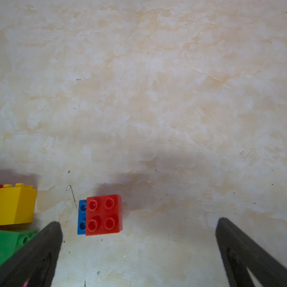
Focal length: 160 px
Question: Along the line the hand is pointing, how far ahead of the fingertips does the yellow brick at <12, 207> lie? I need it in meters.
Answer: Looks like 0.070 m.

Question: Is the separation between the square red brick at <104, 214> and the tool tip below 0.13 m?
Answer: Yes

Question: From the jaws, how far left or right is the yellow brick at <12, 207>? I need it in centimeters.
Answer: It's 14.8 cm left.

